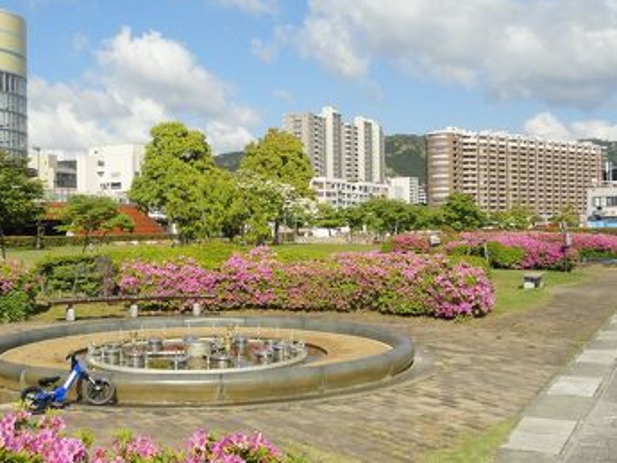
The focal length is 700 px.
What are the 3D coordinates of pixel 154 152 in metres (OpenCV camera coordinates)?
(-14.34, -7.29, 63.82)

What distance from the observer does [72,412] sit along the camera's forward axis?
303 inches

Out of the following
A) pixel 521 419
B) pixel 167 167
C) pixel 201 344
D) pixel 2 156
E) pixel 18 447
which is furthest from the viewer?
pixel 167 167

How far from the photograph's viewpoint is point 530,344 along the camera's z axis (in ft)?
43.8

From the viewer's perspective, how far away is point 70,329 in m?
12.7

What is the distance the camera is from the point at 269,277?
1760 cm

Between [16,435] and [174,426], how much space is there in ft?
10.5

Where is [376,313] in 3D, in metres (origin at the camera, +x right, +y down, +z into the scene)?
(1.63, 2.04, 17.47)

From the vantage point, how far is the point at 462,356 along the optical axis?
11.9 metres

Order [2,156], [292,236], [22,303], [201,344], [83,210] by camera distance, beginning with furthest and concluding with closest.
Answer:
[292,236], [83,210], [2,156], [22,303], [201,344]

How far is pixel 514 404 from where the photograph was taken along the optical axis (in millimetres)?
8751

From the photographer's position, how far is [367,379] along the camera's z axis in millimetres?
9414

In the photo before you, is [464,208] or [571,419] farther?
[464,208]

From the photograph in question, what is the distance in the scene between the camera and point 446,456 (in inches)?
260

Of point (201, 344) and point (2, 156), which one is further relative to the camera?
point (2, 156)

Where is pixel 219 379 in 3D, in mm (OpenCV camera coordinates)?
(-1064, 1756, 8146)

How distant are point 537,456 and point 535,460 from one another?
0.11m

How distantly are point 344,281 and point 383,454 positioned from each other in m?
11.0

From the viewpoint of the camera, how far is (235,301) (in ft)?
57.8

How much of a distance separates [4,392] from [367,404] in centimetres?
464

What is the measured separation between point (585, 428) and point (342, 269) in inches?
402

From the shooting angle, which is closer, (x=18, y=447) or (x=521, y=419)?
(x=18, y=447)

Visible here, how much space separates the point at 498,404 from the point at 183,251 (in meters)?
12.4
